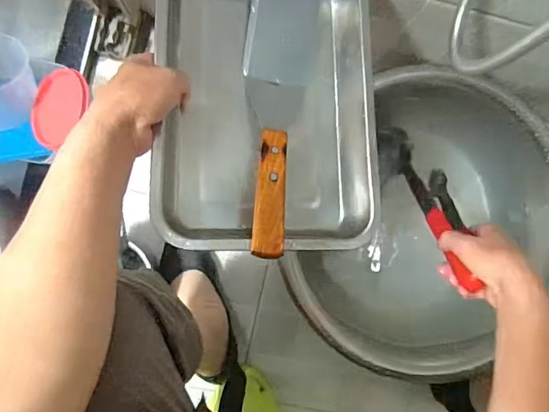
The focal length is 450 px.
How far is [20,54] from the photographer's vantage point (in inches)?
24.37

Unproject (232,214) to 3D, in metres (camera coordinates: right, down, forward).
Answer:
(-0.041, 0.008, 0.438)

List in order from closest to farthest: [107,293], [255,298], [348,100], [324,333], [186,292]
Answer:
[107,293]
[348,100]
[324,333]
[186,292]
[255,298]

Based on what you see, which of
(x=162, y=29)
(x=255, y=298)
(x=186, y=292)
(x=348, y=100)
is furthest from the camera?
(x=255, y=298)

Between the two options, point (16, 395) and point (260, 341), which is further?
point (260, 341)

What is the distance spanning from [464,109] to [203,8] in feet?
1.684

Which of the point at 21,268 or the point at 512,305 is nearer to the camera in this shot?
the point at 21,268

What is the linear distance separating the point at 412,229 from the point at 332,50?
0.376m

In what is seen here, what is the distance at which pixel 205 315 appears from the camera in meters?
0.709

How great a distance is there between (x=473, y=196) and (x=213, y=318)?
0.488m

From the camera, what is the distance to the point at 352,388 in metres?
0.831

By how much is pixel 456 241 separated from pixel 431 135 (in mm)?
381

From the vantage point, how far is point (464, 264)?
467mm

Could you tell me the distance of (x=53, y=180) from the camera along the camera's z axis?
309mm

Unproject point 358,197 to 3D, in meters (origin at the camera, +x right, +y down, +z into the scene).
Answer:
(0.081, -0.009, 0.439)

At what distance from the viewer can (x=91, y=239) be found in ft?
1.012

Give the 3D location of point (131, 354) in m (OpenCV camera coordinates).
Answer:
(-0.119, 0.123, 0.382)

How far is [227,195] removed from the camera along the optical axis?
0.442 meters

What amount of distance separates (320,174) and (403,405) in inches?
21.58

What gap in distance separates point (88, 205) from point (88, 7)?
0.553 metres

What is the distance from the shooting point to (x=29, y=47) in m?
0.775

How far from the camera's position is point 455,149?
0.792m
